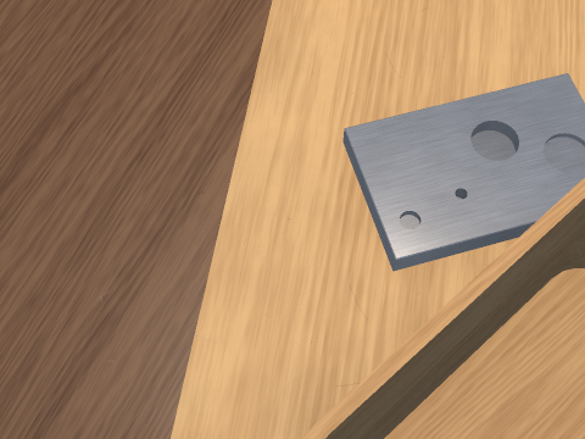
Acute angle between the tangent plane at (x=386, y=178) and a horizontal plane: 0°
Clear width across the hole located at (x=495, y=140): 0.026 metres
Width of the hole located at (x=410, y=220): 0.011 metres
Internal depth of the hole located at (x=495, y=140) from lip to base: 0.009 metres
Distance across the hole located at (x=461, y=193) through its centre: 0.007 metres
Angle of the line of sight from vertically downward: 29°
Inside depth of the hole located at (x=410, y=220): 0.004 metres
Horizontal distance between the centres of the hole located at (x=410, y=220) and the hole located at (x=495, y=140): 0.069 metres
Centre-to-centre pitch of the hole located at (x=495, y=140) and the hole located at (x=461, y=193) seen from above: 0.039 metres
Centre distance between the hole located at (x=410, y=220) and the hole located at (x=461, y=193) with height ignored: 0.032 metres
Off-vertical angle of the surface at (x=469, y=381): 90°
